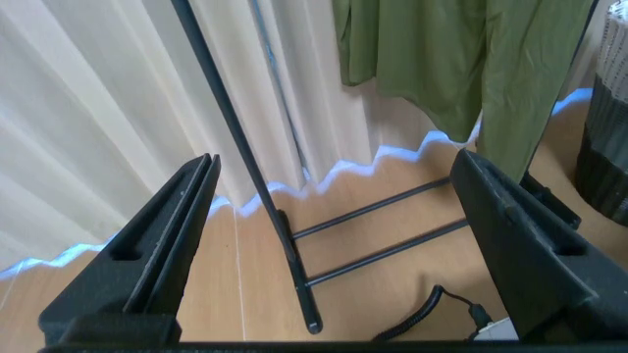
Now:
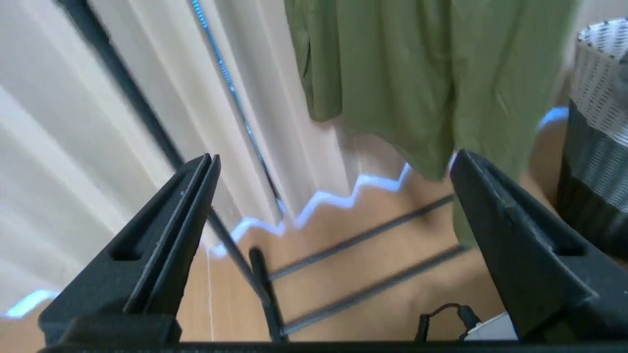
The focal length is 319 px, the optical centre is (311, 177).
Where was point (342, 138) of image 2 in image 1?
[368, 108]
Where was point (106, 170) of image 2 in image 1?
[149, 126]
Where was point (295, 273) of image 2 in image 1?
[318, 234]
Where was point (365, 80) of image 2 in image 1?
[399, 43]
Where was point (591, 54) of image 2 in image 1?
[620, 26]
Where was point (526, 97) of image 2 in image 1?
[554, 49]
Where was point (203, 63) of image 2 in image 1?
[245, 26]
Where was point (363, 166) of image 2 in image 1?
[384, 137]
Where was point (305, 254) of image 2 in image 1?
[327, 217]
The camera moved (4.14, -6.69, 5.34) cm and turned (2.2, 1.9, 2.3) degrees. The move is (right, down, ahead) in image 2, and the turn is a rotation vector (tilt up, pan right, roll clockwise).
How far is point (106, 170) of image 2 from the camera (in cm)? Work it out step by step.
In image 1: (149, 126)
Lens distortion: small
With the camera's turn undone = (149, 126) rotated by (-2.2, -1.9, -2.3) degrees = (135, 145)
Shift in x = 135 - 106 = 29 px
Pixels from centre = 135 - 311 = -176 px
Depth = (focal length × move right - pixels from centre × move ahead) / shift = (319 × 4.14 - (-176) × 5.34) / 29 = (1320.66 - (-939.84)) / 29 = 2260.5 / 29 = 77.9 cm
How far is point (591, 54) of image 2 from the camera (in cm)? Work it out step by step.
In image 1: (620, 26)
Lens distortion: small
With the camera's turn undone = (620, 26) rotated by (-2.2, -1.9, -2.3) degrees = (589, 34)
Shift in y = 34 - 54 = -20 px
Pixels from centre = 34 - 177 = -143 px
Depth = (focal length × move down - pixels from centre × move ahead) / shift = (319 × (-6.69) - (-143) × 5.34) / (-20) = (-2134.11 - (-763.62)) / (-20) = -1370.49 / (-20) = 68.5 cm
